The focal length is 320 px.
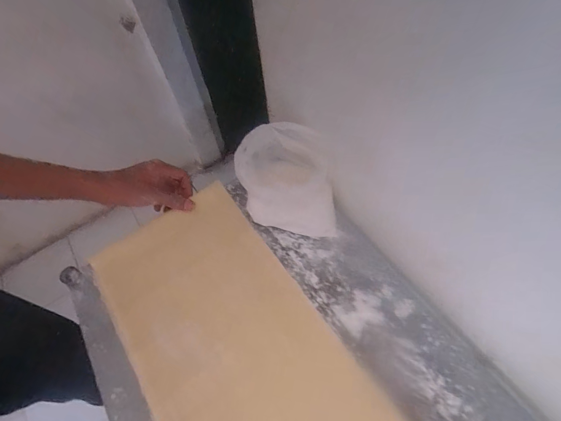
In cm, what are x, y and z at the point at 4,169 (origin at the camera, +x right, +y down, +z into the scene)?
(-34.0, -5.0, 38.4)

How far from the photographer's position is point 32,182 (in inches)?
15.76

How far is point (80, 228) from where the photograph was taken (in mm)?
1326

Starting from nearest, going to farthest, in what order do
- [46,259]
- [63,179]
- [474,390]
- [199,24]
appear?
1. [474,390]
2. [63,179]
3. [199,24]
4. [46,259]

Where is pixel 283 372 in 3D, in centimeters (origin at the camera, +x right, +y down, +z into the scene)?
(0.3, 19.3, 37.6)

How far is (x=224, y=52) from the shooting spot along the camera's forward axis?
498 millimetres

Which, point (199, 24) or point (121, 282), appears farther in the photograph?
point (199, 24)

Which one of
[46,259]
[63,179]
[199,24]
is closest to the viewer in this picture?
[63,179]

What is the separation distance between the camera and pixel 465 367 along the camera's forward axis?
1.196 feet

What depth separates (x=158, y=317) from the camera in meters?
0.418

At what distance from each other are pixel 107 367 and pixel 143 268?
12.9 cm

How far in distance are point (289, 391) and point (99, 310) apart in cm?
27.3

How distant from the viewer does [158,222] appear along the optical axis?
0.482 metres

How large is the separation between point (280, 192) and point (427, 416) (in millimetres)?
311

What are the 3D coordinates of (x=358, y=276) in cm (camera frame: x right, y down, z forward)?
(10.7, 9.1, 43.1)

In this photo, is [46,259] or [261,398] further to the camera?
[46,259]

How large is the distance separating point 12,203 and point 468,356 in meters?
1.562

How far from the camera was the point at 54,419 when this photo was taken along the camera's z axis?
714 millimetres

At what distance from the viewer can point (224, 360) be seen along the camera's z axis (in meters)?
0.384

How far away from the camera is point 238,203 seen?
0.514 metres

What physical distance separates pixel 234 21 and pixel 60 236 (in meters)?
1.290

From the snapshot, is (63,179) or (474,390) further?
(63,179)

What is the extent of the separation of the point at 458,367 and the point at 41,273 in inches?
57.17
